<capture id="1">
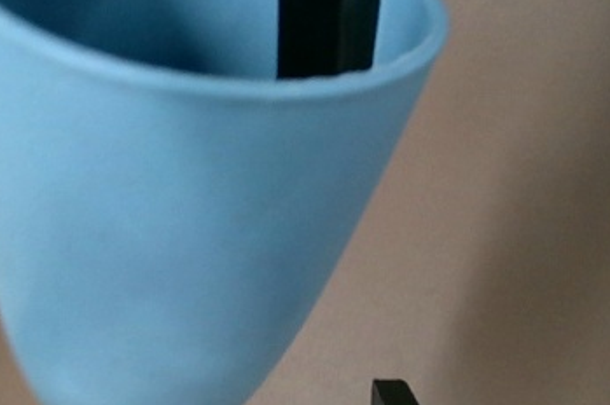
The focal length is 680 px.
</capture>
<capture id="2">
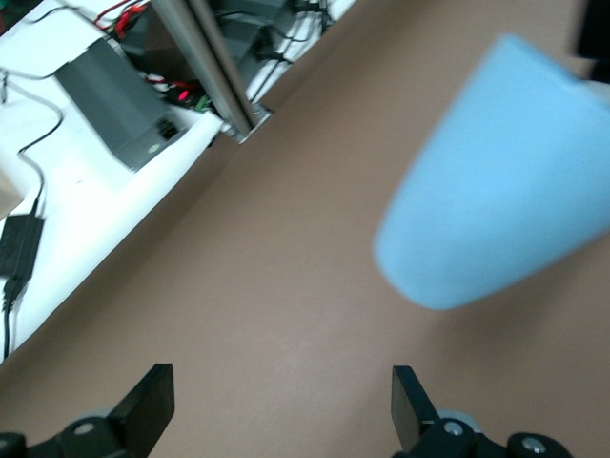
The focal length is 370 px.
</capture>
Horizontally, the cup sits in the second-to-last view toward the left.
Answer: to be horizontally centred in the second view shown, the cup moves left.
